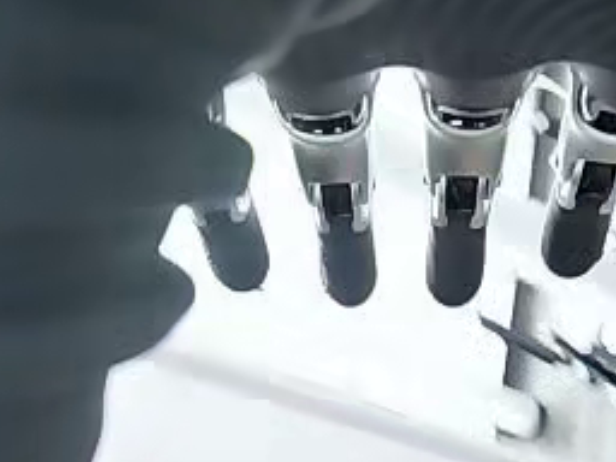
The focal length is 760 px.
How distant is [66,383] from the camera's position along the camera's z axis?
6.5 cm

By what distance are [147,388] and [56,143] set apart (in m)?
0.295

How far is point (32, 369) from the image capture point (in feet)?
0.202

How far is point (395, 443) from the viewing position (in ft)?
1.284

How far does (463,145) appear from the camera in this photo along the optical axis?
138 mm

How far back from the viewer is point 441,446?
0.406 meters

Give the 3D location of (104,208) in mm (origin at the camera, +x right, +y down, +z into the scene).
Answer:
(-15, -1, 61)

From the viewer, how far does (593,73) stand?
0.300ft

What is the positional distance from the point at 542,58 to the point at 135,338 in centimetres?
5.2

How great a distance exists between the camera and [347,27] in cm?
8.4

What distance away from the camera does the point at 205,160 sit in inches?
2.64

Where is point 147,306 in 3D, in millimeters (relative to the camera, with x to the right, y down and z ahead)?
(-14, 7, 69)

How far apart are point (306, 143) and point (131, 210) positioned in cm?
7.6

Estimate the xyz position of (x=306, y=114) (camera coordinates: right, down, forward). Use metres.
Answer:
(0.000, -0.017, 0.124)

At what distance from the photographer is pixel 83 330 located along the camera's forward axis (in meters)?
0.064
